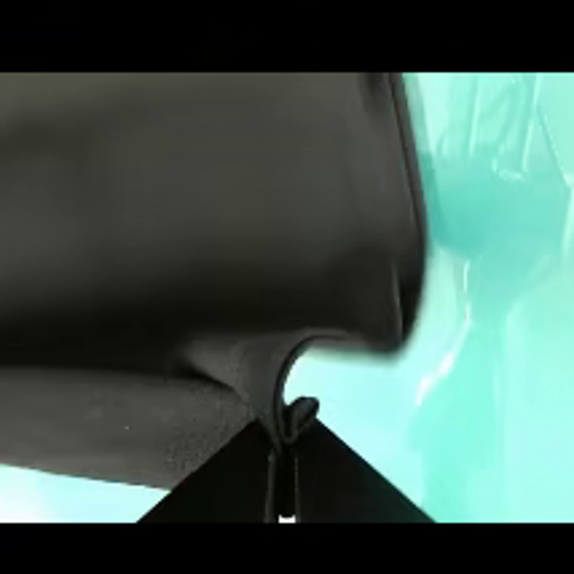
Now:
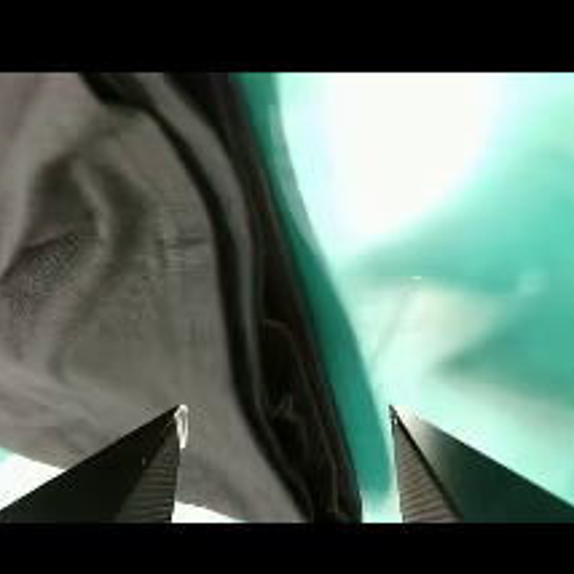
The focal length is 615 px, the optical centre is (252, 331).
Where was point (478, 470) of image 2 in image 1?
on the gripper
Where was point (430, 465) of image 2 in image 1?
on the gripper
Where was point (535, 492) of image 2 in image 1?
on the gripper
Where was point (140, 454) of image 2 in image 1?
on the gripper
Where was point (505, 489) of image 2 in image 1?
on the gripper
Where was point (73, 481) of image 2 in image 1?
on the gripper
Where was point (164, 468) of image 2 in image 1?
on the gripper
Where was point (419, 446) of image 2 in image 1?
on the gripper
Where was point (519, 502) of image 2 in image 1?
on the gripper
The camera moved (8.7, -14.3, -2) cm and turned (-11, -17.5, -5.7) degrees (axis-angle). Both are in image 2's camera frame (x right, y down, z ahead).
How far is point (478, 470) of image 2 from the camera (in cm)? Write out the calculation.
Match in image 1: it moves with the camera, so can't triangulate
Depth ≈ 12.7 cm
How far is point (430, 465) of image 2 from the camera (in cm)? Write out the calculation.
Match in image 1: it moves with the camera, so can't triangulate
Depth ≈ 14.3 cm
